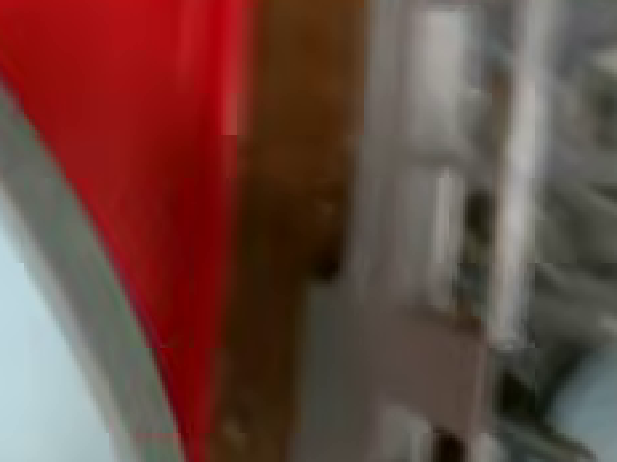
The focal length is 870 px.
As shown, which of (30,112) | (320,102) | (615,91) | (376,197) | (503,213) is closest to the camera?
(503,213)

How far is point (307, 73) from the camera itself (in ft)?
1.114

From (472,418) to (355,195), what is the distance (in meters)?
0.097

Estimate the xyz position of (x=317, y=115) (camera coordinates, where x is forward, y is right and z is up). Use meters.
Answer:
(0.344, 0.002, 0.044)

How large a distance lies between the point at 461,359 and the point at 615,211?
0.517 feet

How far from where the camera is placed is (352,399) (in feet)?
1.063

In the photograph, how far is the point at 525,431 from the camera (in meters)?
0.357

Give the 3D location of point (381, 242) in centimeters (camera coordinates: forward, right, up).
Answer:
(31.4, 2.5, -0.5)

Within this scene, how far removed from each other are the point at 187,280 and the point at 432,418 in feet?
0.337

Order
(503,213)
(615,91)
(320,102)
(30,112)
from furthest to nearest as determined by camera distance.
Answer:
(615,91), (320,102), (30,112), (503,213)

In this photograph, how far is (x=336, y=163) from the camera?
0.351 m

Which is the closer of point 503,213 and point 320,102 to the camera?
point 503,213

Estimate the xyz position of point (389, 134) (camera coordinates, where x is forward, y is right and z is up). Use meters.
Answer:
(0.309, 0.027, 0.033)

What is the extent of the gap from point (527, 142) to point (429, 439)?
4.18 inches

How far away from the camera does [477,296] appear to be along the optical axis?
0.286m

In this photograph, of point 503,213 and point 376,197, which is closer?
point 503,213

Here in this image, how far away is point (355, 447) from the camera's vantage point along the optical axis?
32.0cm

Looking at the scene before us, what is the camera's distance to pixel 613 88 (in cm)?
38.9

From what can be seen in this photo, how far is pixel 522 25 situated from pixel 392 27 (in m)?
0.053

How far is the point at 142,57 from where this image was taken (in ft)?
1.003

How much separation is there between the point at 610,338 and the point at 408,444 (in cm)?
11.8

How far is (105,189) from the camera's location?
0.304 meters
